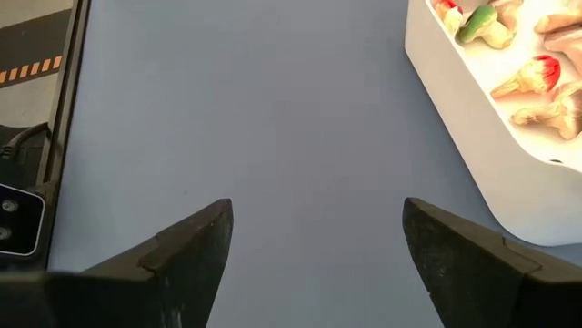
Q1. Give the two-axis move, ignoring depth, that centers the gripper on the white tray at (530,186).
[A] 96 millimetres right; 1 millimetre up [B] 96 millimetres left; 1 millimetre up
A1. A

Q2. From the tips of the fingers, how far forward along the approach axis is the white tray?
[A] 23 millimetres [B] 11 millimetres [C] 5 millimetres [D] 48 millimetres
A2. A

